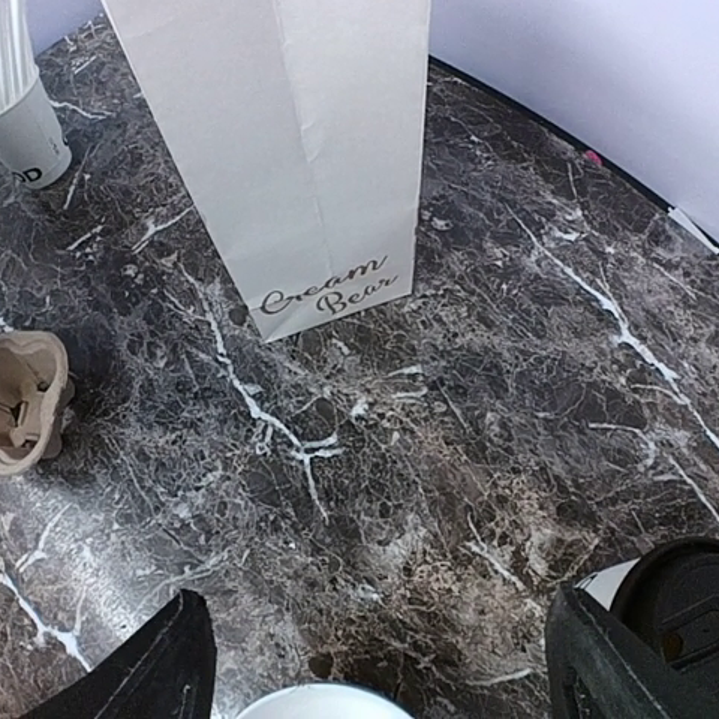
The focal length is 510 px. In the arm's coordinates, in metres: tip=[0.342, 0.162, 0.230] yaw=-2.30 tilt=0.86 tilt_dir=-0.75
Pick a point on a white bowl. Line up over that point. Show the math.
White bowl: pixel (312, 700)
Where the gripper would land: (374, 590)
Gap right in the image ≈ -0.031 m
Gap up in the image ≈ -0.057 m
Image right, in the arm's axes = (cos(yaw), sin(yaw)) = (cos(-2.30), sin(-2.30)) = (-0.666, -0.746)
Image up, in the arm's axes = (-sin(yaw), cos(yaw)) = (0.746, -0.666)
Move = gap right × image right + gap up × image up = -0.031 × (-0.666, -0.746) + (-0.057) × (0.746, -0.666) = (-0.022, 0.061) m
Target = tip + move = (0.342, 0.162) + (-0.022, 0.061) = (0.320, 0.223) m
Length of the move = √((-0.022)² + 0.061²) = 0.065 m
Lined up already (within 0.02 m)? 0.065 ≥ 0.02, so no
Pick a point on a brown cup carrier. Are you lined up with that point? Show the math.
Brown cup carrier: pixel (12, 390)
Where the gripper would land: (374, 590)
Gap right in the image ≈ -0.285 m
Gap up in the image ≈ 0.124 m
Image right, in the arm's axes = (cos(yaw), sin(yaw)) = (cos(-2.30), sin(-2.30)) = (-0.666, -0.746)
Image up, in the arm's axes = (-sin(yaw), cos(yaw)) = (0.746, -0.666)
Move = gap right × image right + gap up × image up = -0.285 × (-0.666, -0.746) + 0.124 × (0.746, -0.666) = (0.282, 0.130) m
Target = tip + move = (0.342, 0.162) + (0.282, 0.130) = (0.624, 0.292) m
Length of the move = √(0.282² + 0.130²) = 0.311 m
Lined up (within 0.02 m)? 0.311 ≥ 0.02, so no
